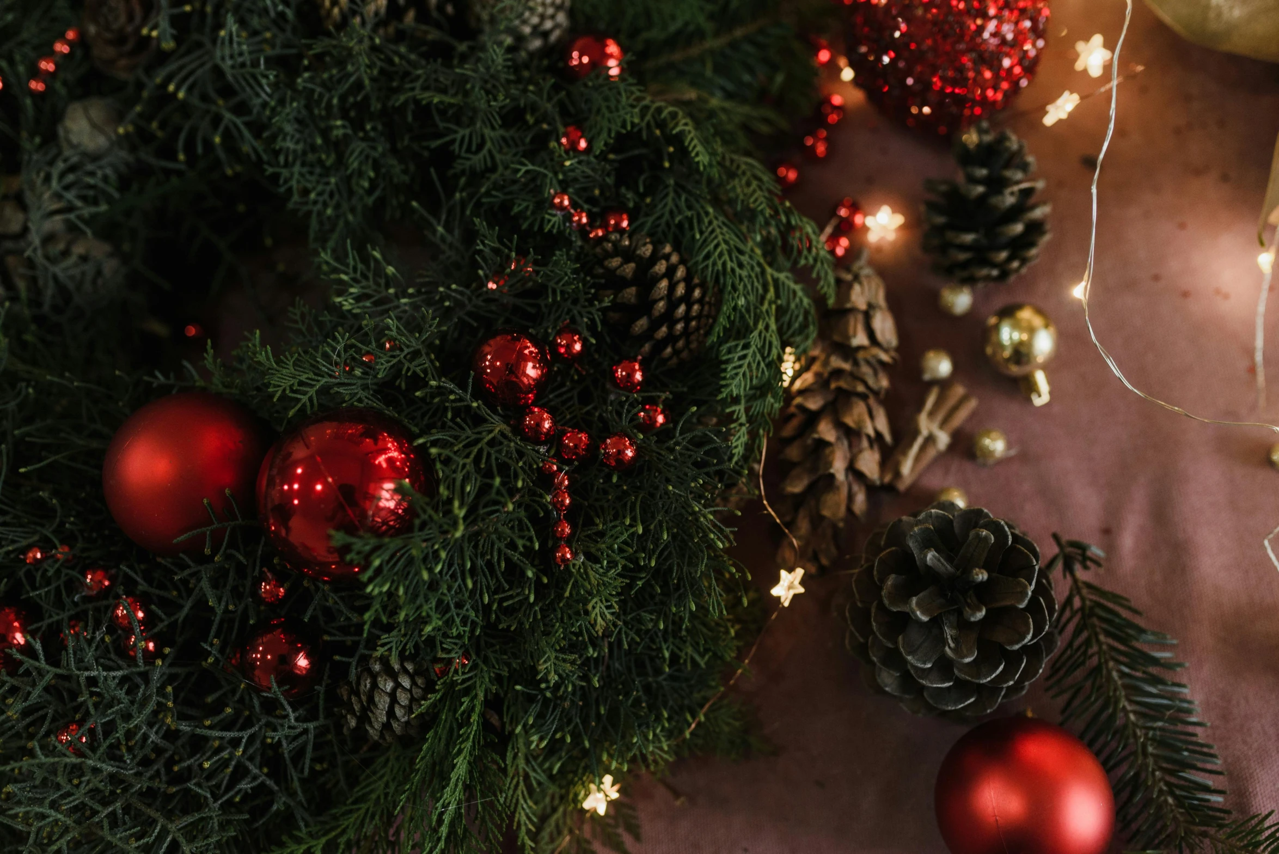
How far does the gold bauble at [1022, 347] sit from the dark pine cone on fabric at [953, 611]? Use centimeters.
10.8 cm
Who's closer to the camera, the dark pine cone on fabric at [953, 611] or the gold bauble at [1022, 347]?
The dark pine cone on fabric
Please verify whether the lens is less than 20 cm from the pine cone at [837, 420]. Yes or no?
No
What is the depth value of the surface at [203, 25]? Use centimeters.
33.9 cm
